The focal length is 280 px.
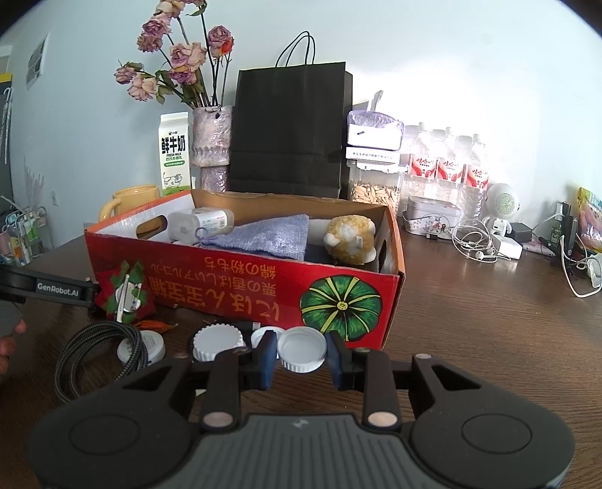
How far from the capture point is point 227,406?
61 millimetres

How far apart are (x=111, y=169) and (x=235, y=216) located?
83.8 centimetres

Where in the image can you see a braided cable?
[98, 357]

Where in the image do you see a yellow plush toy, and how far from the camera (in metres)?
[352,239], 0.284 metres

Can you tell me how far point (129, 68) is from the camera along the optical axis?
48.2cm

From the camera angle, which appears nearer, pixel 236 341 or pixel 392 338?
pixel 236 341

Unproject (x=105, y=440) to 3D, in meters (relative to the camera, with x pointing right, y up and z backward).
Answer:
(-0.042, -0.036, -0.040)

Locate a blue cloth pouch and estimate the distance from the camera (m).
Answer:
(271, 237), 0.267 m

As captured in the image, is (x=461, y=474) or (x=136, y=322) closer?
(x=461, y=474)

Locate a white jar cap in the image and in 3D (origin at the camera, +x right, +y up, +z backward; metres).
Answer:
(153, 345), at (-0.115, -0.057, -0.189)

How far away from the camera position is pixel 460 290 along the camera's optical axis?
1.028 ft

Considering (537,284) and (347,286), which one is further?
(537,284)

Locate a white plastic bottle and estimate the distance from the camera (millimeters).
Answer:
[199, 222], 361 millimeters

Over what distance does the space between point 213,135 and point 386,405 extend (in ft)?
2.137

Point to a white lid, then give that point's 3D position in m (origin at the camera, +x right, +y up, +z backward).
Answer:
(303,348), at (0.001, -0.038, -0.136)

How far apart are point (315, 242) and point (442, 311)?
0.165 metres

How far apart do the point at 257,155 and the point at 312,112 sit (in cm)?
15.4

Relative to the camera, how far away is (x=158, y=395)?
0.200ft

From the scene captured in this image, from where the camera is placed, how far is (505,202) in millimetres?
471

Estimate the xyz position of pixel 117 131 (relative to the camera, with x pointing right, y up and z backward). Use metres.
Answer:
(-0.699, 0.530, -0.789)

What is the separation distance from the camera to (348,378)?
9.4cm

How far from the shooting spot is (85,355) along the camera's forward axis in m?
0.176

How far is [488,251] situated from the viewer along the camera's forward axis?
1.401 feet
